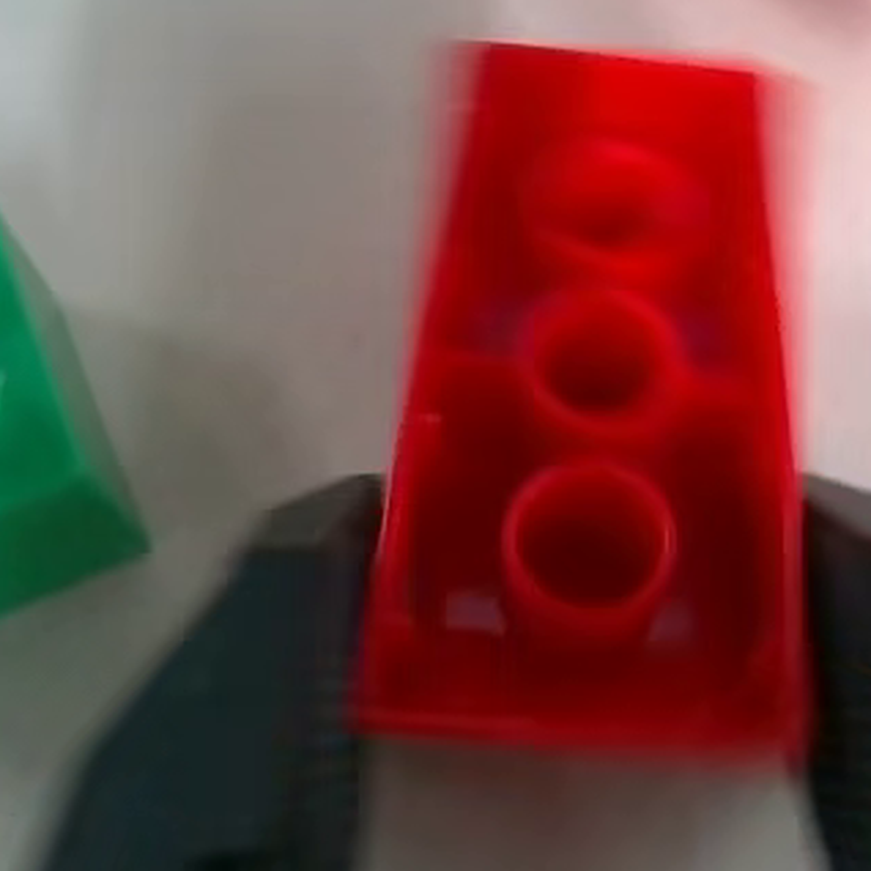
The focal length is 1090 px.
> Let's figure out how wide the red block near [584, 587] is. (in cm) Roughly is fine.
3
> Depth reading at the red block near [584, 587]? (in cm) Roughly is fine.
8
